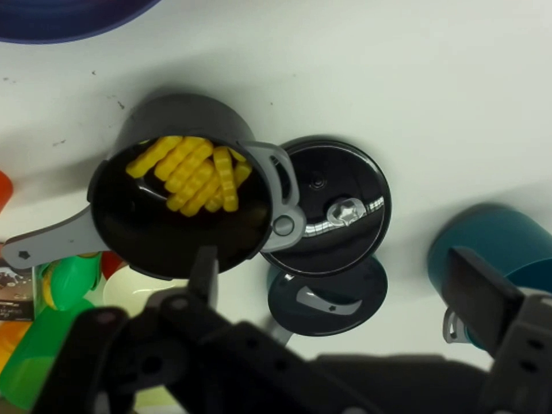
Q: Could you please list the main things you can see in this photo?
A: There is a dark pot with yellow crinkled pieces in it, a round black lid, a smaller black item with a grey handle, a teal container, part of a blue round item, some colourful items at the left, and dark gripper parts.
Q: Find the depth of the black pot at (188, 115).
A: It's 10 in away.
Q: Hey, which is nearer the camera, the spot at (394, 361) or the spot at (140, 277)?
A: Going with the spot at (394, 361).
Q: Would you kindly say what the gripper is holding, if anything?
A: The gripper does not appear to be holding anything.
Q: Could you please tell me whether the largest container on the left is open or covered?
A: Open, with nothing covering it
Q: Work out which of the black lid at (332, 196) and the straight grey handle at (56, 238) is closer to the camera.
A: Looks like the straight grey handle.
